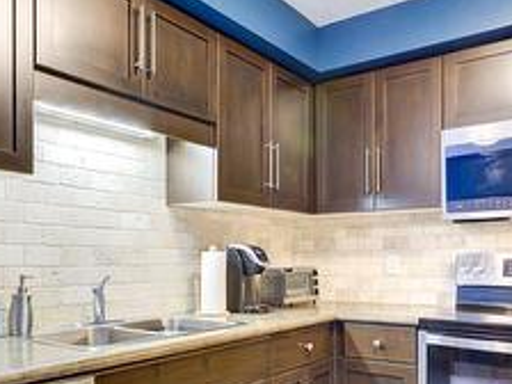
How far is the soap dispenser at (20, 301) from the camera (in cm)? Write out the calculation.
Opposite edges: (20, 274), (20, 337)
True size: about 21.9 cm
Apparent size = 337 - 274 = 63 px
Focal length: about 520 px
Depth = focal length * true size / apparent size = 520 * 21.9 / 63 = 180.8 cm
